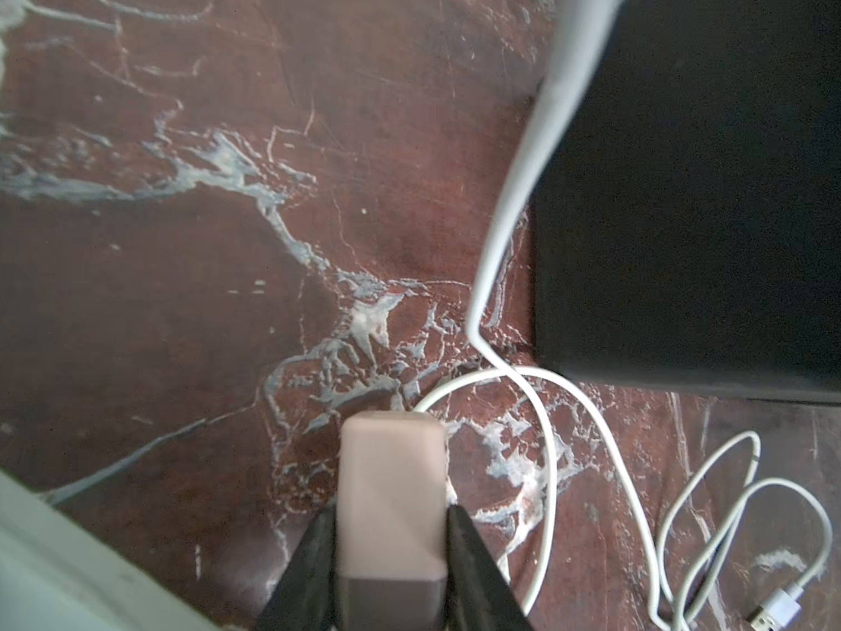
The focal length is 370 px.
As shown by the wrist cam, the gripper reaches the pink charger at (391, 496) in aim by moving up.
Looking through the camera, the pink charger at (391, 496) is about 8.5 cm away.
